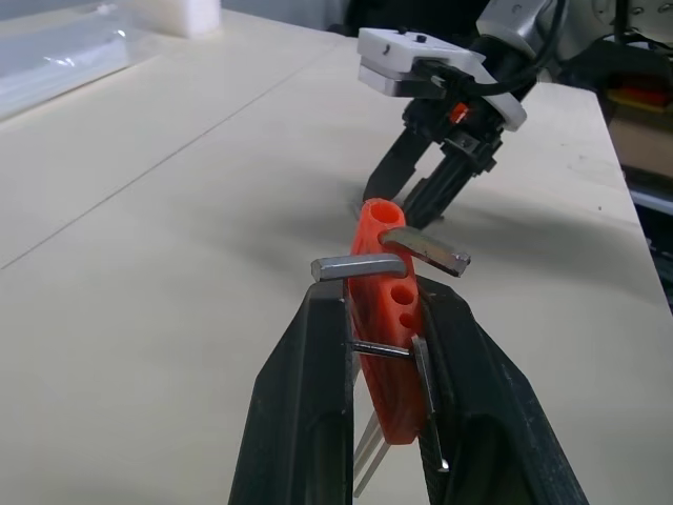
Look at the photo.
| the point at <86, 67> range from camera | 15.9 inches. |
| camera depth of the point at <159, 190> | 11.6 inches. |
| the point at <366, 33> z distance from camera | 9.0 inches. |
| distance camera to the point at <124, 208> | 10.9 inches. |
